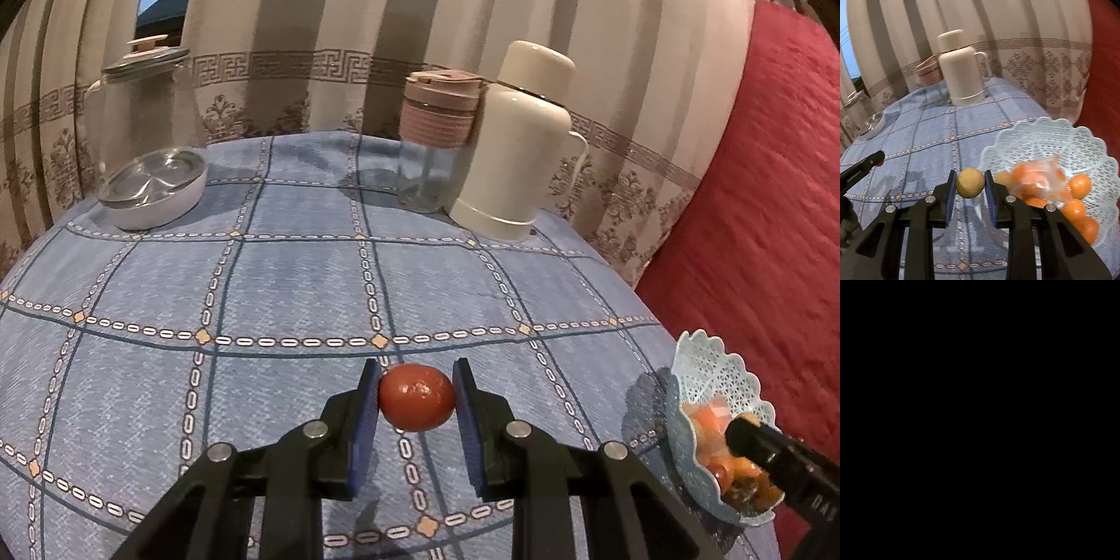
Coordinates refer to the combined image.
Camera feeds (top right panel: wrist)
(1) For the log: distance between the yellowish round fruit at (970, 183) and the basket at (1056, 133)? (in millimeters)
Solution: Just about 182 mm.
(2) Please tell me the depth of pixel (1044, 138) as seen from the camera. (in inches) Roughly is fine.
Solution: That's 8 in.
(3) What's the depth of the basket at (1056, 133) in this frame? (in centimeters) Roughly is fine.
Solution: Looks like 21 cm.
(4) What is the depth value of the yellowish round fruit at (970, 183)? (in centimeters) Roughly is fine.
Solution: About 11 cm from the camera.
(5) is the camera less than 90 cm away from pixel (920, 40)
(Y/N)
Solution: Y
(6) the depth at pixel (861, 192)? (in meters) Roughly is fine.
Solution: Approximately 0.22 m.
